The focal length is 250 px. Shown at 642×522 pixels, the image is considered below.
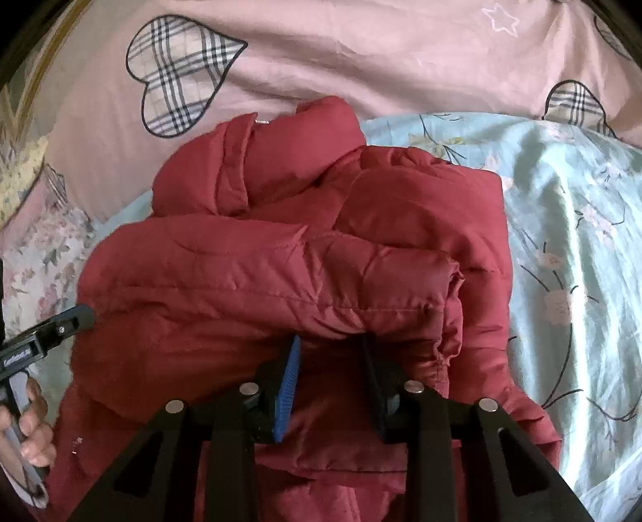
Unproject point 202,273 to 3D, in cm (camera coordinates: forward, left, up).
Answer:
(11.7, 5.9, -0.6)

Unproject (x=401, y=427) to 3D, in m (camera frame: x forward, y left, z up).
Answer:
(0.060, -0.023, -0.049)

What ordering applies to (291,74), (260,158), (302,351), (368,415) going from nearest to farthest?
(368,415)
(302,351)
(260,158)
(291,74)

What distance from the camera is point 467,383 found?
8.7 centimetres

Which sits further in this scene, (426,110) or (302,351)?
(426,110)

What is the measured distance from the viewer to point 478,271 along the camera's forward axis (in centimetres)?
10.3

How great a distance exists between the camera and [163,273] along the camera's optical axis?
12.7 cm

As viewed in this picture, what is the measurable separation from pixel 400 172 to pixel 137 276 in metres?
0.17

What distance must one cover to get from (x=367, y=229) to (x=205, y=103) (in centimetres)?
30.8

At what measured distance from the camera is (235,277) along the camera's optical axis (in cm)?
11.3

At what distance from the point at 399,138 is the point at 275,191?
14.9 centimetres

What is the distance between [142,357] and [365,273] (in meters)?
0.13

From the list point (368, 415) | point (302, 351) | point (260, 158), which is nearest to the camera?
point (368, 415)

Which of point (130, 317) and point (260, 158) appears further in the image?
point (260, 158)

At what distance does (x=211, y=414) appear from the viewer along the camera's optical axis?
0.215ft

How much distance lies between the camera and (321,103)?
8.57 inches

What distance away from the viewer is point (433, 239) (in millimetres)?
107

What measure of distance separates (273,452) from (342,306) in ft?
0.22

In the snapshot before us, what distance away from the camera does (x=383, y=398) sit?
0.221 ft

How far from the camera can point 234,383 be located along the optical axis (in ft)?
0.34

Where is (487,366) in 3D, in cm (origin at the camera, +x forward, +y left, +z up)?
(8.8, -7.5, -4.6)

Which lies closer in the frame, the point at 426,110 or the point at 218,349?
the point at 218,349
